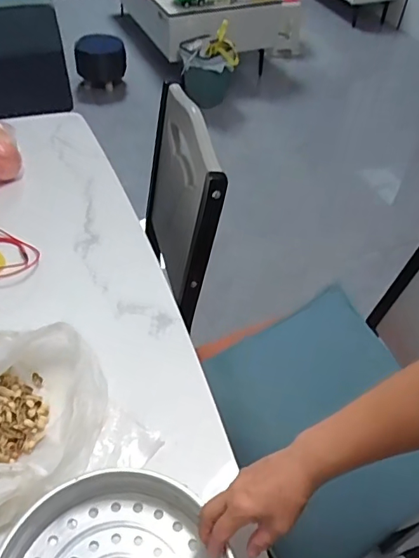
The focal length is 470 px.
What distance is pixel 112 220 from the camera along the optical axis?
37.50 inches

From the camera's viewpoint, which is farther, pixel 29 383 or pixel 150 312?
pixel 150 312

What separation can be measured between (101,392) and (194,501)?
0.696ft

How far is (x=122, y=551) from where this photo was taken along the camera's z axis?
545mm

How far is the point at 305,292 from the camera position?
214.8 cm

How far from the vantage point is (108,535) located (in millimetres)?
555

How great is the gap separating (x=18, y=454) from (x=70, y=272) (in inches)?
13.70

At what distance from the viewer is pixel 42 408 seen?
2.176 feet

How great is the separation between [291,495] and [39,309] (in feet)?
1.704

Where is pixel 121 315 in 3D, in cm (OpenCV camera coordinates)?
(-15.1, 6.4, 80.5)

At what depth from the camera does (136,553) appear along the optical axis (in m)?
0.545

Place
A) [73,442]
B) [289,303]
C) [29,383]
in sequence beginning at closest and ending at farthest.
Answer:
[73,442] → [29,383] → [289,303]

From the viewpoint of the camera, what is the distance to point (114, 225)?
945 millimetres

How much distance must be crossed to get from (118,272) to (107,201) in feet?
0.646

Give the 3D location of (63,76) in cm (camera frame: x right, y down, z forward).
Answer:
(-73.7, -101.3, 241.1)

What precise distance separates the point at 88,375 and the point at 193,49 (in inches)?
95.91

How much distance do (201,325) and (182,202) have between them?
140.5 cm

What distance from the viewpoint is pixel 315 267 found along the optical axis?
82.27 inches

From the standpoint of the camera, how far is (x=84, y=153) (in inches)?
42.50

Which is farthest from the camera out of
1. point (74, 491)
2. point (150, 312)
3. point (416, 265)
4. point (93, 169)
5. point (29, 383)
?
point (93, 169)

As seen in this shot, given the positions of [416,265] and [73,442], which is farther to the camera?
[416,265]

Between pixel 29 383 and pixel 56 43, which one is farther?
pixel 56 43

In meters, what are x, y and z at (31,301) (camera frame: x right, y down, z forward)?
(-0.307, 0.040, 0.808)
